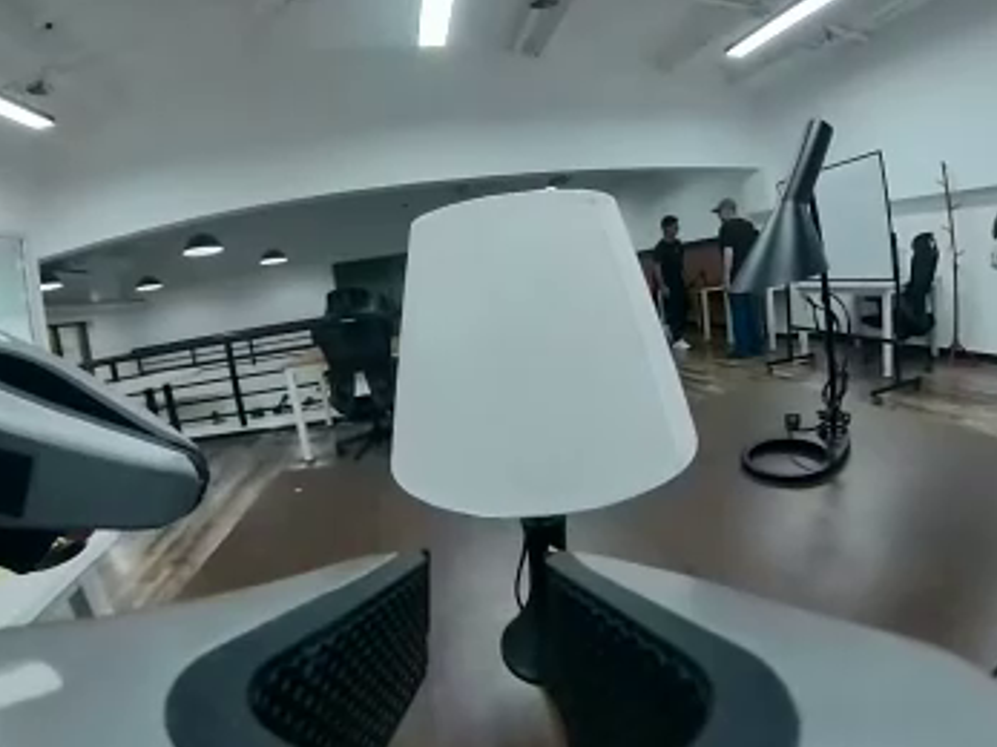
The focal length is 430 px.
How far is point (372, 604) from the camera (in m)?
0.081
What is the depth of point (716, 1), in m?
2.583
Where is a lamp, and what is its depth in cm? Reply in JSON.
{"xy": [538, 349], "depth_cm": 22.5}
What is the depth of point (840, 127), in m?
3.116
